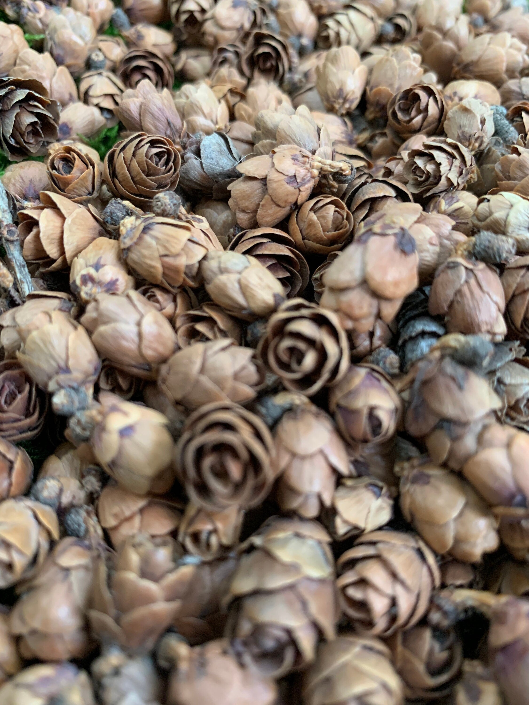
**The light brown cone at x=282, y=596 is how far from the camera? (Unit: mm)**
The range from the camera to the light brown cone at x=282, y=596 is 96 mm.

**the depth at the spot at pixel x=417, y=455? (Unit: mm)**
From the viewpoint of this photo, the spot at pixel x=417, y=455 is 114 mm away.

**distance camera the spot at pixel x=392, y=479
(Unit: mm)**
Looking through the camera, the spot at pixel x=392, y=479 is about 115 mm away.

